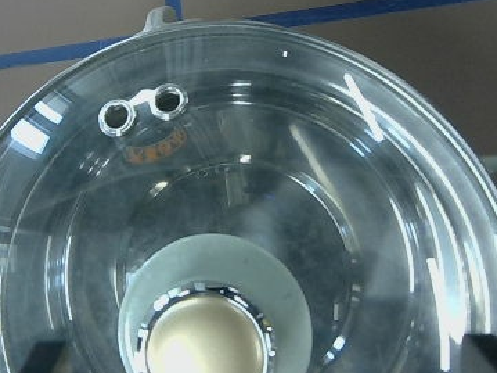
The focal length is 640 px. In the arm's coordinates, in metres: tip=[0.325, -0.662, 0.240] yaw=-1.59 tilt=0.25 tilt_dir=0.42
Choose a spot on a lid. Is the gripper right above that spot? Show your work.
Lid: at (226, 244)
Where the gripper would land: (266, 316)
Gap right in the picture ≈ -0.014 m
Gap up in the picture ≈ 0.022 m
Picture right, in the arm's axes = (cos(yaw), sin(yaw)) = (cos(-1.59), sin(-1.59)) = (-0.019, -1.000)
Picture up, in the arm's axes = (-sin(yaw), cos(yaw)) = (1.000, -0.019)
Move = gap right × picture right + gap up × picture up = -0.014 × (-0.019, -1.000) + 0.022 × (1.000, -0.019) = (0.022, 0.014) m
Target = tip + move = (0.325, -0.662) + (0.022, 0.014) = (0.347, -0.648) m
Length of the move = √(0.022² + 0.014²) = 0.026 m
Lined up (within 0.02 m)? 0.026 ≥ 0.02, so no
